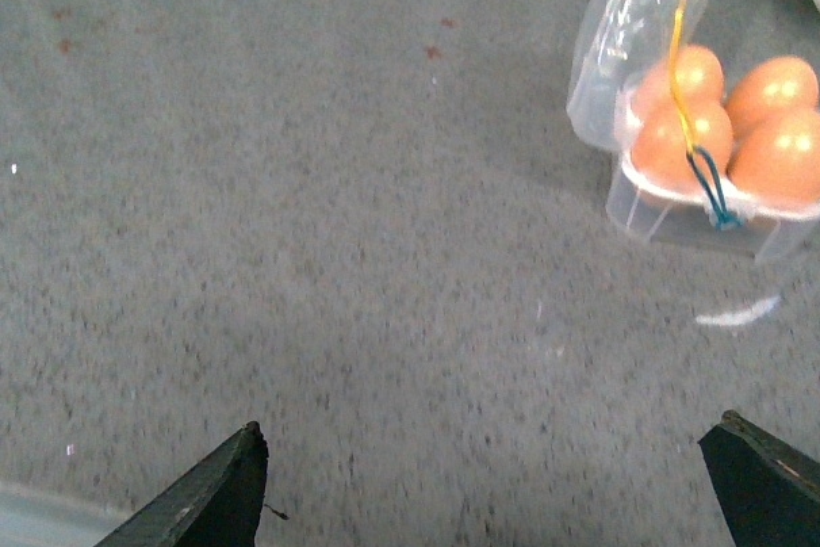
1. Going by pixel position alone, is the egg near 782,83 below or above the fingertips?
Above.
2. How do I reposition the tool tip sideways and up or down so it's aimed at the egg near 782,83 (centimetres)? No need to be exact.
16 cm to the right and 4 cm up.
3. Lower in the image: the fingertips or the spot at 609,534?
The spot at 609,534.
